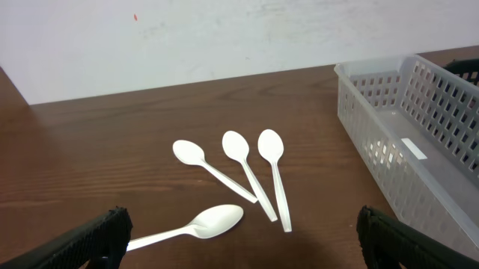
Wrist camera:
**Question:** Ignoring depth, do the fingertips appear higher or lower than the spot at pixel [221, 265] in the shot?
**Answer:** higher

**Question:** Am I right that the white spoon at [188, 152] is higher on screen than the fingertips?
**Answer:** yes

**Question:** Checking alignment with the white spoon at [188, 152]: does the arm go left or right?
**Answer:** left

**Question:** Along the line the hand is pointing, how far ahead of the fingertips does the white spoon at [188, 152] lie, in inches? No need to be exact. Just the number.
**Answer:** 10

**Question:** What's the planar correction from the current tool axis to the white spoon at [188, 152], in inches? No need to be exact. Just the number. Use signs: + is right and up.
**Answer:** (-3, -5)

